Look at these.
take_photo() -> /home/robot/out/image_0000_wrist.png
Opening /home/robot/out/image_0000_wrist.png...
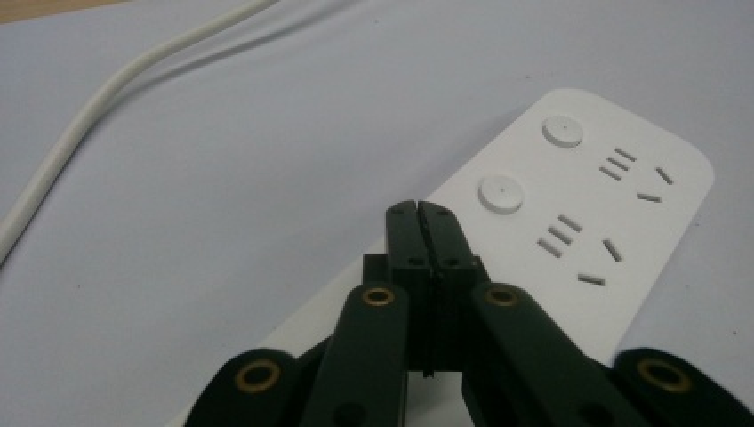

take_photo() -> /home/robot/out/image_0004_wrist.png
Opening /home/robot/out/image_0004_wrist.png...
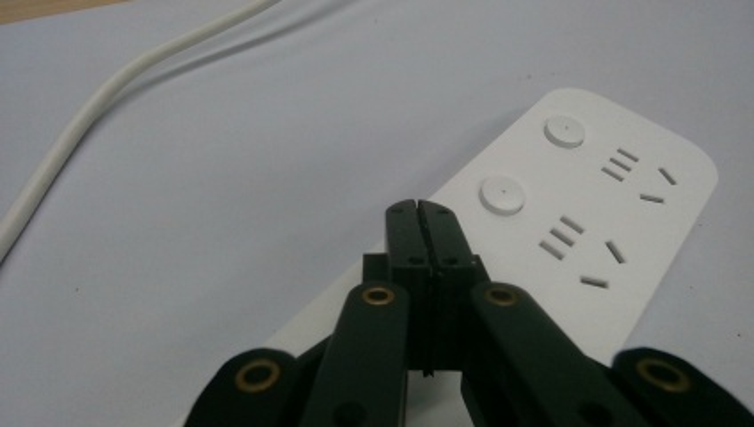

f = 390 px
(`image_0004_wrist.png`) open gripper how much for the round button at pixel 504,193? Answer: Around 15mm
